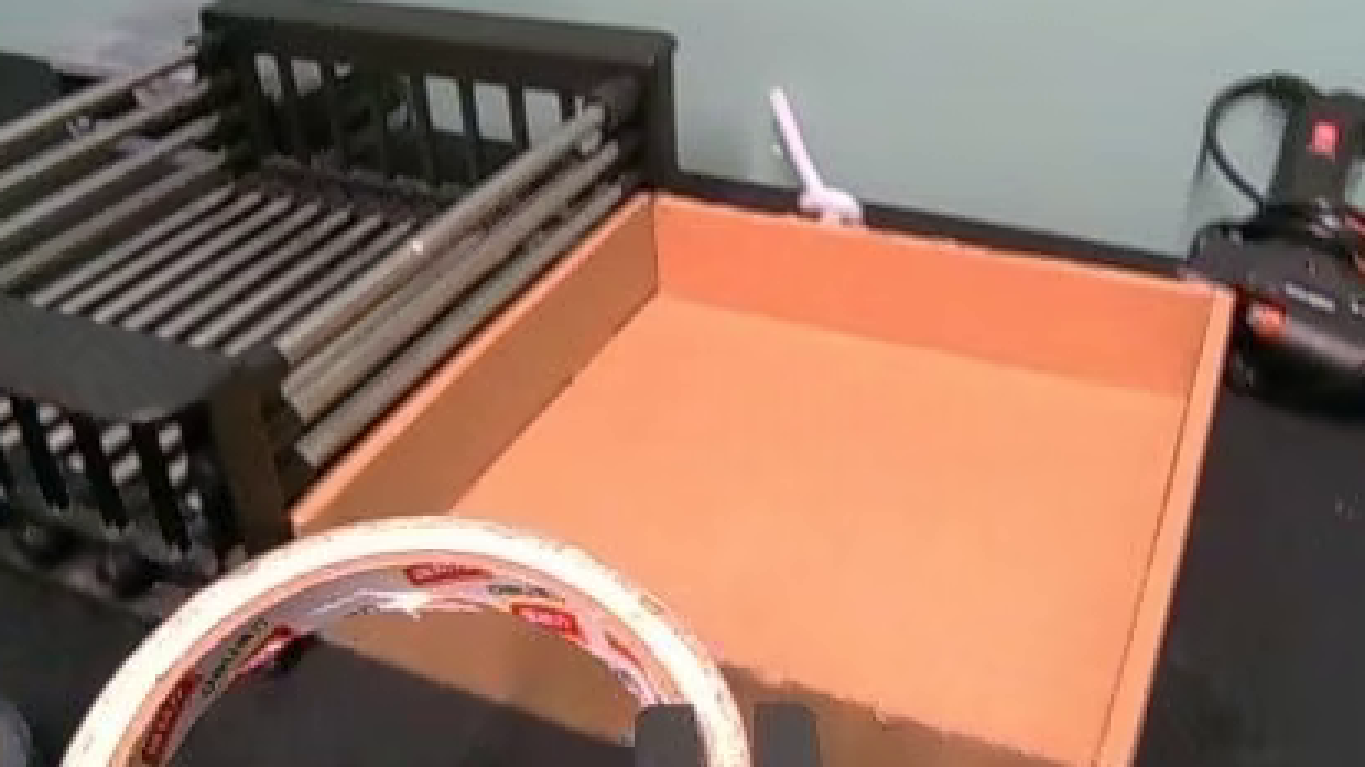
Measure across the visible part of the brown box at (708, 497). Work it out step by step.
True span ≈ 20.2 cm
Edge pixels: (382, 425), (1169, 601)
Span in the image = √((1169 - 382)² + (601 - 425)²) = 806 px
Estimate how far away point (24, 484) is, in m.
0.380
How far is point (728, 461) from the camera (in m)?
0.394
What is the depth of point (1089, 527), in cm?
35.9
